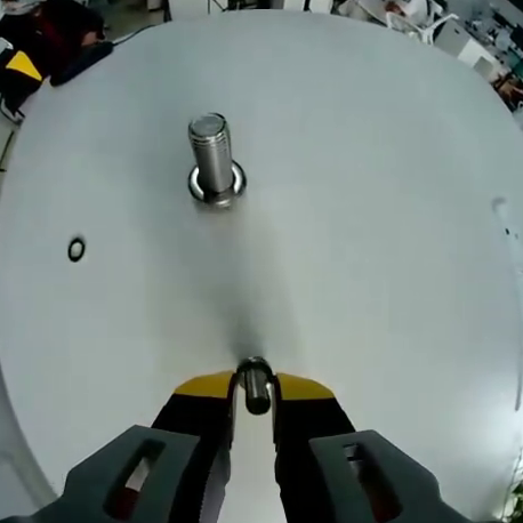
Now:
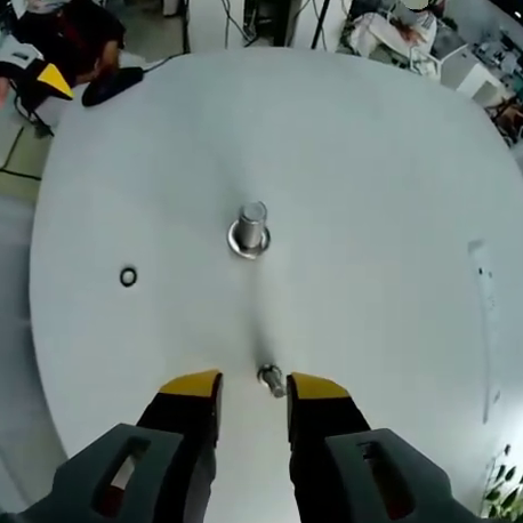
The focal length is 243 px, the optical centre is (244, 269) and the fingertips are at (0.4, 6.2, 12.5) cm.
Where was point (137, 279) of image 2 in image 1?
[85, 251]
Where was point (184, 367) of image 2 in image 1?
[149, 354]
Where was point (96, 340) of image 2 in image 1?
[50, 328]
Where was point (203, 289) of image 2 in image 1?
[164, 253]
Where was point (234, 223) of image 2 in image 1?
[199, 166]
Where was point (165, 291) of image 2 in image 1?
[118, 261]
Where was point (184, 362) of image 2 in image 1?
[145, 349]
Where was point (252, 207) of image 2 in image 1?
[207, 121]
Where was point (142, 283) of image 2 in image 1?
[93, 255]
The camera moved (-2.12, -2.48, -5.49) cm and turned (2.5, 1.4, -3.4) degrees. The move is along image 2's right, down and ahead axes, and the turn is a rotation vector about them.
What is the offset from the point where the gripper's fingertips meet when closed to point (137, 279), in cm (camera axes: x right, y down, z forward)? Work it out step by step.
Match in image 1: (85, 251)
Lens distortion: too large to triangulate
Estimated depth ≈ 20.9 cm
Right of the camera ≈ -9.9 cm
Down from the camera ≈ 0.9 cm
From the fingertips = (right, down, depth) - fingertips = (-9.9, 0.9, 20.9) - (0.4, 6.2, 12.5) = (-10.3, -5.3, 8.4) cm
Between the fingers? no
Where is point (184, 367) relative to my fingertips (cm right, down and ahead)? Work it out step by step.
Match in image 1: (149, 354)
Lens distortion: too large to triangulate
Estimated depth ≈ 19.4 cm
Right of the camera ≈ -5.2 cm
Down from the camera ≈ 8.5 cm
From the fingertips = (right, down, depth) - fingertips = (-5.2, 8.5, 19.4) - (0.4, 6.2, 12.5) = (-5.6, 2.3, 6.9) cm
Between the fingers? no
